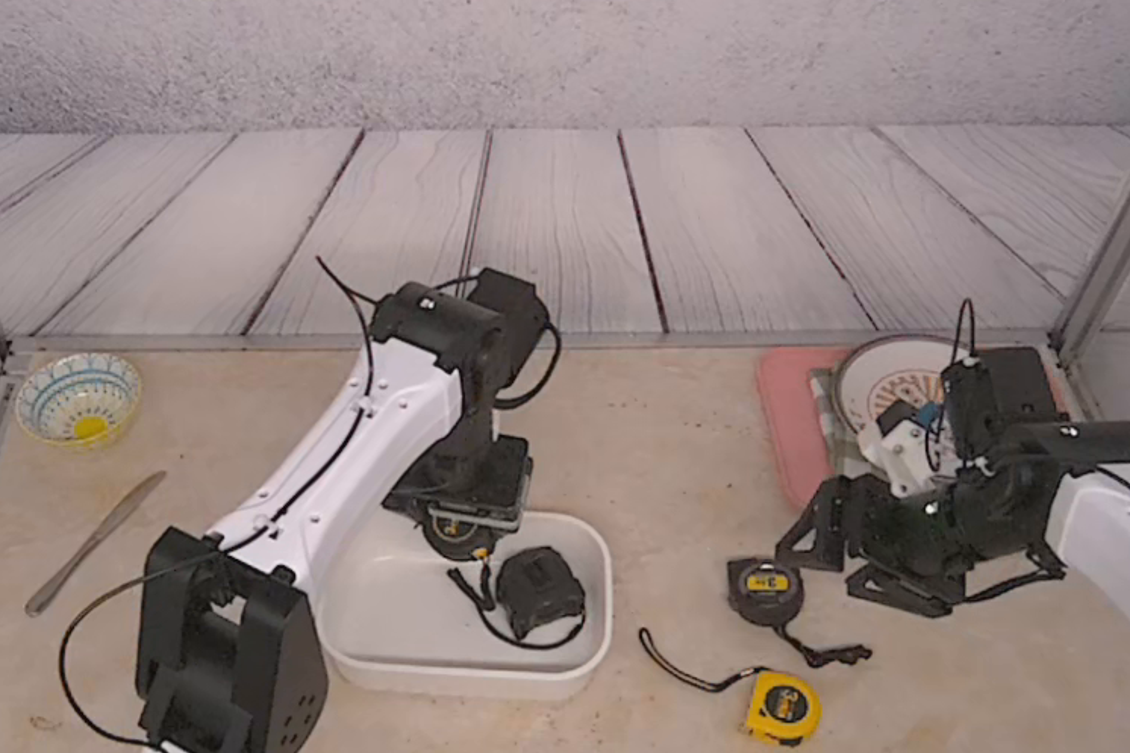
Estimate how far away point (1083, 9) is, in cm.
99.4
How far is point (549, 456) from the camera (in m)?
1.161
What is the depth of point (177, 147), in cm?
110.2
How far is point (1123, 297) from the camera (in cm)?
119.4
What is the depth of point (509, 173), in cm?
112.4
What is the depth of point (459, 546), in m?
0.931
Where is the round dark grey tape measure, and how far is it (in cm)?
(767, 593), 99.3 cm
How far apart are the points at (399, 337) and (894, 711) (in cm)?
55.4
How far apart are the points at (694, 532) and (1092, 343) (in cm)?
53.2
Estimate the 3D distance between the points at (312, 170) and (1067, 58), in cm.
70.2
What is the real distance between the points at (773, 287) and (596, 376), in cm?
21.4
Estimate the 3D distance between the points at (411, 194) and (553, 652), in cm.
47.1
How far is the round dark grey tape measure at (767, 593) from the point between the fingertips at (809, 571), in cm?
11.4
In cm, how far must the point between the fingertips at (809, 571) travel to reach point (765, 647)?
13.6
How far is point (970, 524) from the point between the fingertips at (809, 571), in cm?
16.7
